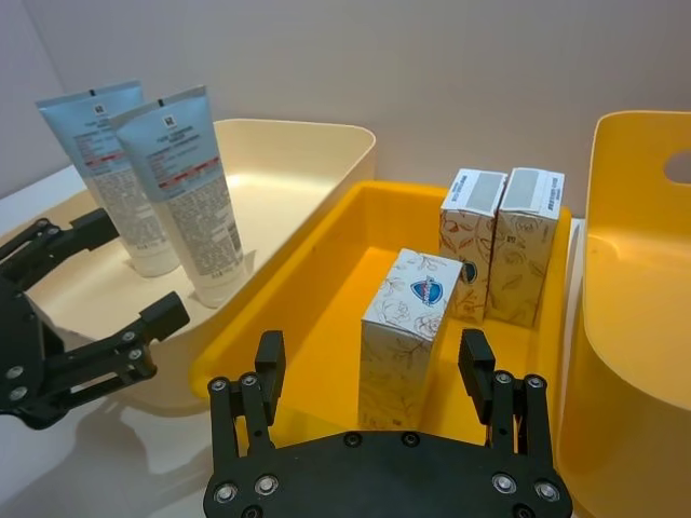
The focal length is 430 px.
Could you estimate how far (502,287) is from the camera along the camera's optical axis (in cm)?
30.3

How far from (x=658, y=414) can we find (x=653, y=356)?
0.619 feet

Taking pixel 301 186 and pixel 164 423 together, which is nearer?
pixel 164 423

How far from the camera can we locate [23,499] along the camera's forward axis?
0.257 m

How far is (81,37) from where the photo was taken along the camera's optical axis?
59.8cm

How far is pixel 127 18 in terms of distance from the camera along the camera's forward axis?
544mm

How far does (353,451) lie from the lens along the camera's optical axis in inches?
4.53

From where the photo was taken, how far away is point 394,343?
0.662ft

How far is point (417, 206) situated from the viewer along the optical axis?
0.372 metres

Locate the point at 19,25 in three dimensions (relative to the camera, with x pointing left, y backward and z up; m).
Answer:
(0.474, -0.610, 0.339)

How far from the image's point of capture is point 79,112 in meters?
0.335

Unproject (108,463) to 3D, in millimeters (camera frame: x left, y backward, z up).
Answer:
(153, -269, -131)

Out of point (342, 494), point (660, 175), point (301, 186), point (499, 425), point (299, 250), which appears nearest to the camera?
point (342, 494)

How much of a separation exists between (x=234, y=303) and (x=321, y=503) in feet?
0.584

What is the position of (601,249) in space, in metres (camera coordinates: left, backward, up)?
(-0.231, -0.382, 0.009)

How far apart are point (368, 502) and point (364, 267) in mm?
298

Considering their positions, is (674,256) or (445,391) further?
(674,256)

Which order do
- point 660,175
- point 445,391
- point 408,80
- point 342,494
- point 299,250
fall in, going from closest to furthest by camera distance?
point 342,494
point 445,391
point 299,250
point 660,175
point 408,80

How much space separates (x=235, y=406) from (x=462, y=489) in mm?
81

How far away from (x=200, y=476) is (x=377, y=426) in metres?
0.112

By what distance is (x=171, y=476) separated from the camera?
0.259 metres

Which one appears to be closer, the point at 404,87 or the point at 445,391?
the point at 445,391

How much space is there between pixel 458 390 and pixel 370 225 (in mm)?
176
